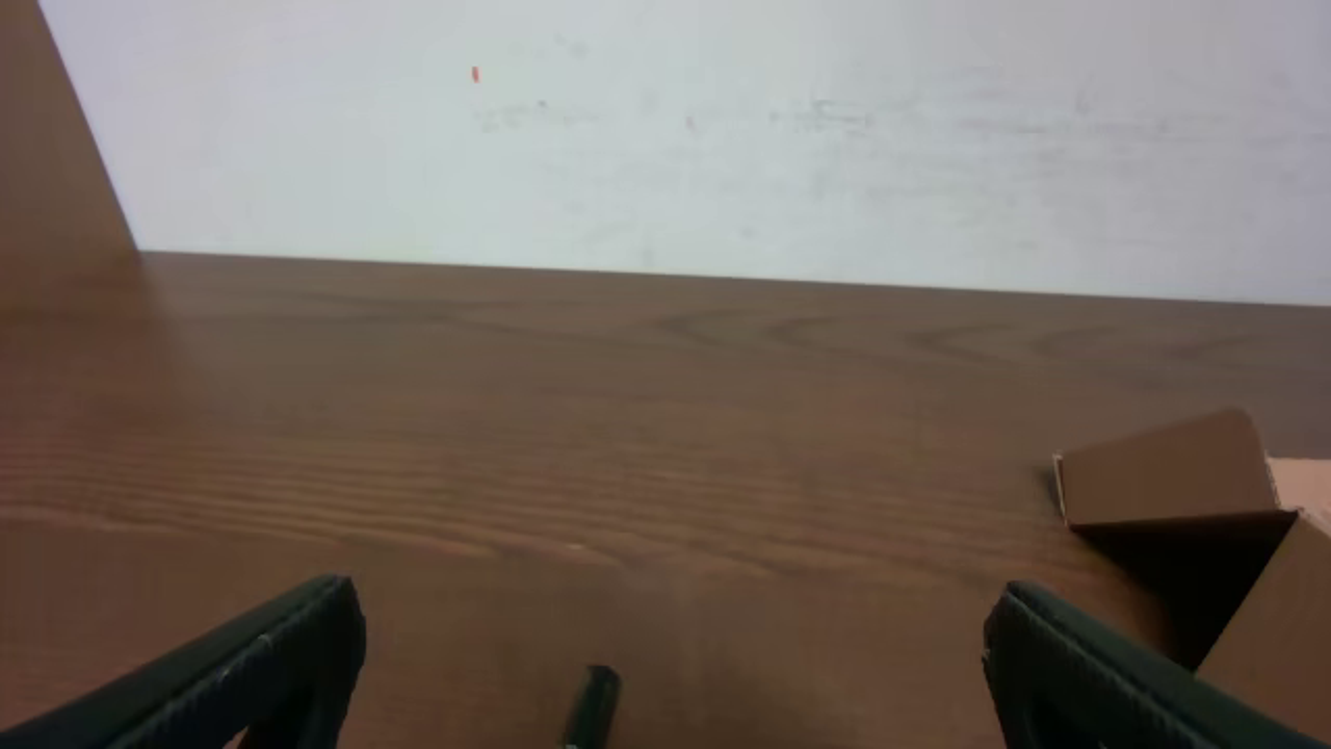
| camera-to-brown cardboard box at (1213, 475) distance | 26 cm. |
